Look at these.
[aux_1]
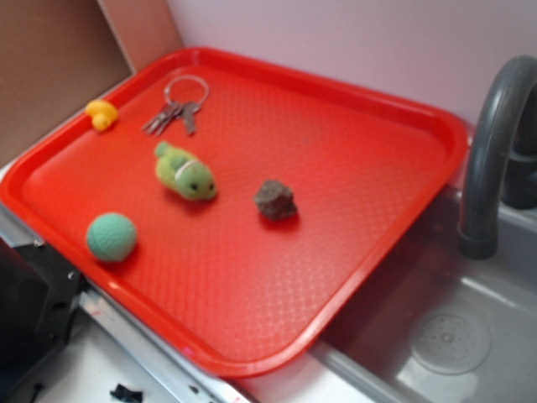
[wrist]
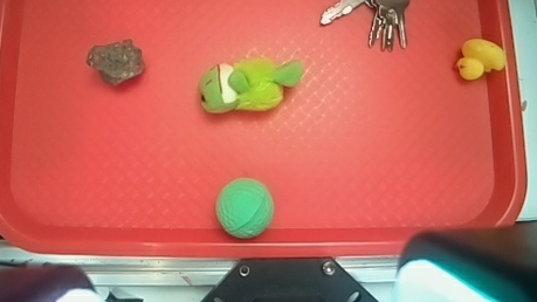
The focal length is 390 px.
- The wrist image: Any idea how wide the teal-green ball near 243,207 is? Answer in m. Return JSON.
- {"estimate_m": 0.039}
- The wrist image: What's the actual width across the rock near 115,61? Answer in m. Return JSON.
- {"estimate_m": 0.037}
